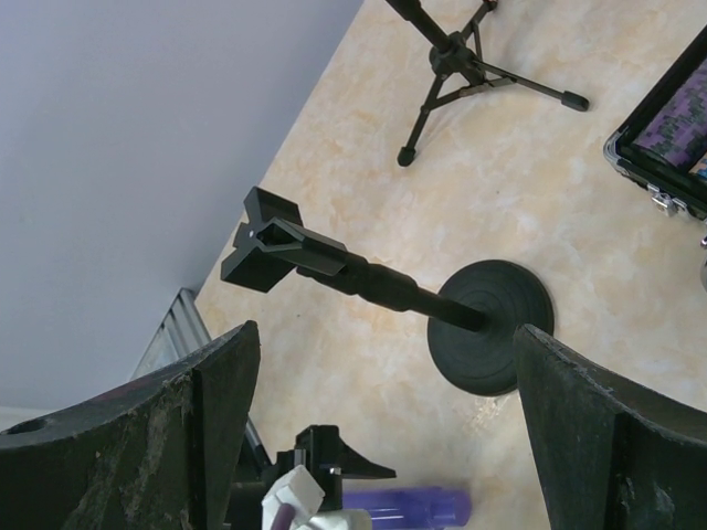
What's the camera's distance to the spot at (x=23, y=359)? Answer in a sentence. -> The z-distance from the camera to the spot at (x=23, y=359) is 75.0 cm.
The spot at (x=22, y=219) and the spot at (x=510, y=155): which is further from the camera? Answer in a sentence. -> Measured from the camera, the farther of the spot at (x=22, y=219) and the spot at (x=510, y=155) is the spot at (x=22, y=219).
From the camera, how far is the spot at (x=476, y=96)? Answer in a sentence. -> The photo places the spot at (x=476, y=96) at a depth of 46.9 cm.
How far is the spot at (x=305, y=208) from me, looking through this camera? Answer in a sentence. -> The camera is separated from the spot at (x=305, y=208) by 63.2 cm.
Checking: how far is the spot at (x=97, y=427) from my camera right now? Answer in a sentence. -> The range from the camera to the spot at (x=97, y=427) is 7.5 cm.
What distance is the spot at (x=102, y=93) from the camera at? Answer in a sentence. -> The z-distance from the camera to the spot at (x=102, y=93) is 63.8 cm.
